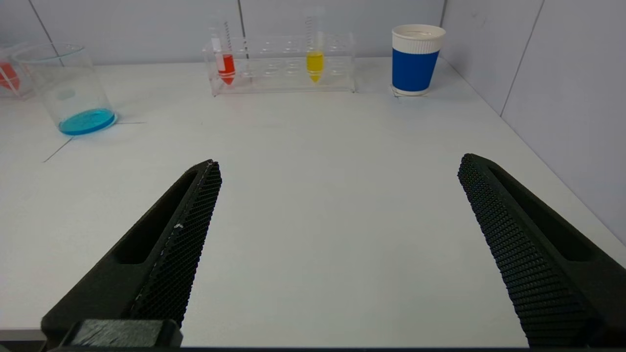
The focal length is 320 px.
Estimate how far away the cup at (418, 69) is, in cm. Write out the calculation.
Actual size: about 10.8 cm
Opposite edges: (418, 24), (418, 95)
Size in pixels = 95 - 24 = 71 px
Depth = focal length * actual size / size in pixels = 320 * 10.8 / 71 = 48.7 cm
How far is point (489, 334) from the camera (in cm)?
20.8
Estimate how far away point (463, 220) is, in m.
0.291
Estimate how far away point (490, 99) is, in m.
0.470
